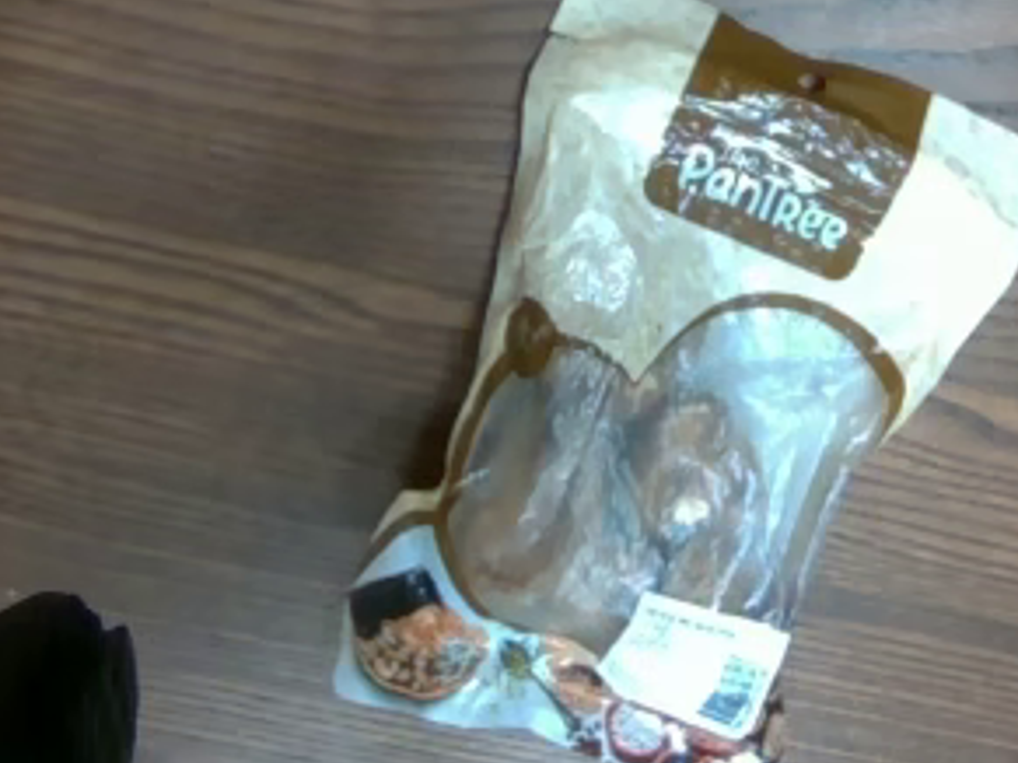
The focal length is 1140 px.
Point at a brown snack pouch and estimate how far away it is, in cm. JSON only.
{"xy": [771, 208], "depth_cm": 33.3}
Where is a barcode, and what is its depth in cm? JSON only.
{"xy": [739, 680], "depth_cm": 33.1}
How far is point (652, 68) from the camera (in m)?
0.330
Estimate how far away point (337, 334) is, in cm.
34.6
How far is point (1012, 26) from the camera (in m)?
0.352
